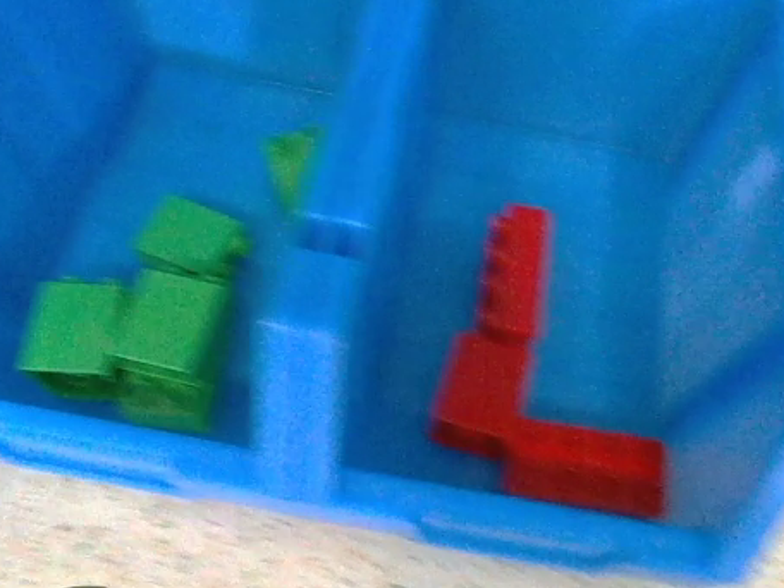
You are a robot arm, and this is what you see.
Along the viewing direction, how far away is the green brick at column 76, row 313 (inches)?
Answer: 10.3 inches
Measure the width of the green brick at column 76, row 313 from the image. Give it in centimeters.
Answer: 3.4 centimeters
